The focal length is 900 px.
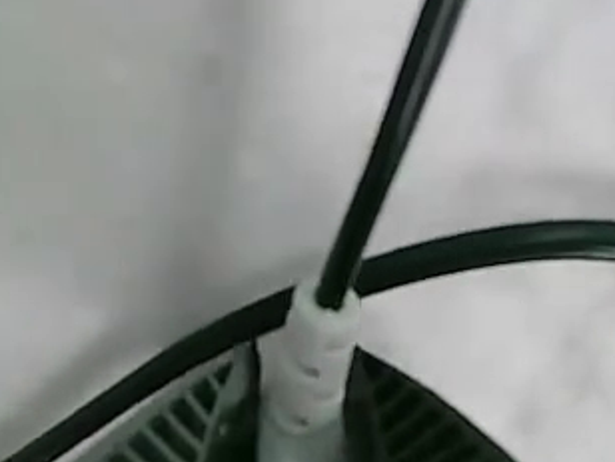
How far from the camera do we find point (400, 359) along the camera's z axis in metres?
0.130

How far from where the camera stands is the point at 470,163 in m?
0.113

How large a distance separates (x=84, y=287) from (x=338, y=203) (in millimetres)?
36

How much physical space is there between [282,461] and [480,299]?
3.5 centimetres

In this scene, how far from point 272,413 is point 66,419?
0.036m

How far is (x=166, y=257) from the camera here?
120 millimetres

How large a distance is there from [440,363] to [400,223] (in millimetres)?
25

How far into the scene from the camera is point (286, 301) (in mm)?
122

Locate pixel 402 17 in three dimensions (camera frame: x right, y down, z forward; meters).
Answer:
(0.011, -0.025, 0.103)

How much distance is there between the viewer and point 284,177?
0.114 m

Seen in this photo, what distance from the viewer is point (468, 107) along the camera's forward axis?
109 mm

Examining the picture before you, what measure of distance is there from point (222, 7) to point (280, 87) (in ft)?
0.038

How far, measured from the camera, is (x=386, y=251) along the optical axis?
0.120 m

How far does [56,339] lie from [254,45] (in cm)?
5.1

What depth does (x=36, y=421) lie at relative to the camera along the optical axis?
5.28 inches

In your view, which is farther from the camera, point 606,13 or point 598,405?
point 598,405

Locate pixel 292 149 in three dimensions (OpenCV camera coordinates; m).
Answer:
(-0.002, -0.010, 0.112)

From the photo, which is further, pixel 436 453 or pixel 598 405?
pixel 598 405

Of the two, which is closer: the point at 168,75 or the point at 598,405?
the point at 168,75

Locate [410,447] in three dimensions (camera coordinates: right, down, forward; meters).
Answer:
(0.012, 0.026, 0.108)

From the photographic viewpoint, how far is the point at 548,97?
0.356ft
